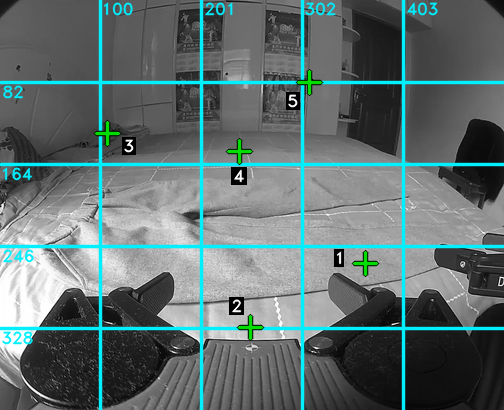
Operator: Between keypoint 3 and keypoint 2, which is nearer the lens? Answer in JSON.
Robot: {"estimate": "keypoint 2"}
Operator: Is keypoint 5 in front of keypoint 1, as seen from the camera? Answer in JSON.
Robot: {"estimate": false}
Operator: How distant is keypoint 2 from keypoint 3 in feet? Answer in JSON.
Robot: {"estimate_ft": 4.8}
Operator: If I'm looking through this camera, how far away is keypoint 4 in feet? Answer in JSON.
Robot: {"estimate_ft": 2.9}
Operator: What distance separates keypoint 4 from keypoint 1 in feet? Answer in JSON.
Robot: {"estimate_ft": 2.2}
